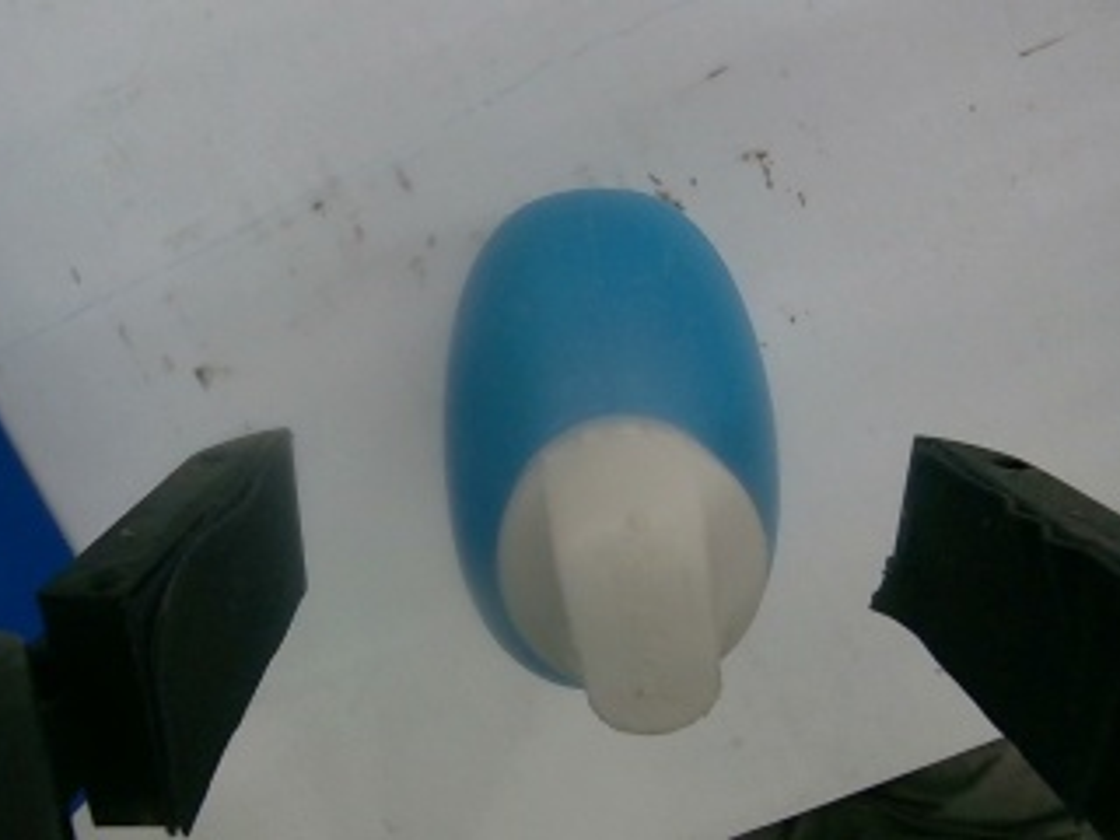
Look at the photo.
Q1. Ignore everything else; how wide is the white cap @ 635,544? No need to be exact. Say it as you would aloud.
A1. Three centimetres.

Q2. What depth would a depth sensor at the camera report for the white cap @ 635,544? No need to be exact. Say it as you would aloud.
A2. Eight centimetres.

